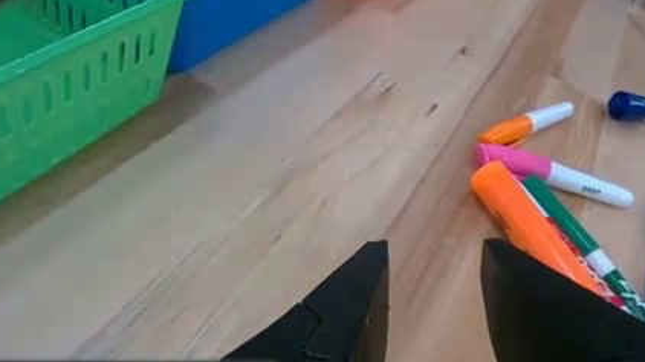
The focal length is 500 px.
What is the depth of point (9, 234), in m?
0.154
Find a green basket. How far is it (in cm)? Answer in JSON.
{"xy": [49, 72], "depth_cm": 13.9}
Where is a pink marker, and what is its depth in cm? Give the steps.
Location: (525, 164)
Endpoints: (475, 150), (632, 196)
Size in the image = √((632 − 475)² + (196 − 150)²) = 164 px
Physical size ≈ 8.7 cm
Depth = focal length × physical size ÷ size in the image = 500 × 8.7 ÷ 164 = 26.5 cm
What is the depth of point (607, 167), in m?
0.283
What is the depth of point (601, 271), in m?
0.209
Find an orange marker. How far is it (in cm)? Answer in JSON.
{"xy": [532, 234], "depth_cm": 20.7}
